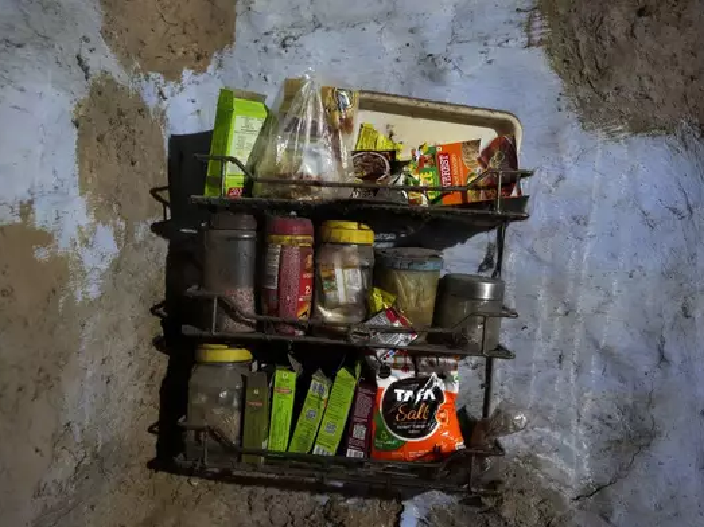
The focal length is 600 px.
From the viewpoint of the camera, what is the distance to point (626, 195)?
1024 millimetres

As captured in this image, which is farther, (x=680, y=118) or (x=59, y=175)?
(x=680, y=118)

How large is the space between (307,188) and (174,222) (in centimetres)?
27

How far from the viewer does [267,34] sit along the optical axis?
1.06 meters

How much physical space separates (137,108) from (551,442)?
2.84 feet

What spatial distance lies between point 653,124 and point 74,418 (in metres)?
1.00

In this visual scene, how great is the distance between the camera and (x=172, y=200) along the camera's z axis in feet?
3.31

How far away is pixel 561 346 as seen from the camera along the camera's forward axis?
1029mm

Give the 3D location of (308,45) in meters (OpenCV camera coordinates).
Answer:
(-0.08, -0.39, 1.06)

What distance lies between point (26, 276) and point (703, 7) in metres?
1.13

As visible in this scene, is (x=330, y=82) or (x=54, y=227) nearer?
(x=54, y=227)

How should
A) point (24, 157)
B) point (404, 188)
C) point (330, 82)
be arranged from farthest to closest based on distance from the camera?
point (330, 82) → point (404, 188) → point (24, 157)

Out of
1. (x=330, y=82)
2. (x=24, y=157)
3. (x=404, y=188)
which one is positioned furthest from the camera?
(x=330, y=82)

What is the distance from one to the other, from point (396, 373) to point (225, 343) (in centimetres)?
27

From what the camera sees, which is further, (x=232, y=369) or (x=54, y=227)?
(x=232, y=369)

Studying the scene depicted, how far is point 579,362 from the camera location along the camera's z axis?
103 cm

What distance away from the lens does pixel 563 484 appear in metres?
1.02

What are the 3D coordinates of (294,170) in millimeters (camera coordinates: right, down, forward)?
(-85, -138, 883)

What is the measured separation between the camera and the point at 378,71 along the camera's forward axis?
1053 millimetres

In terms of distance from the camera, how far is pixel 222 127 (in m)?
0.91

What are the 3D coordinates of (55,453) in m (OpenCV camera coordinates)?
(-0.37, 0.24, 0.74)

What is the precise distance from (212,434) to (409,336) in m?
0.34

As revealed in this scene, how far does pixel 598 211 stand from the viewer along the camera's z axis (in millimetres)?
1024
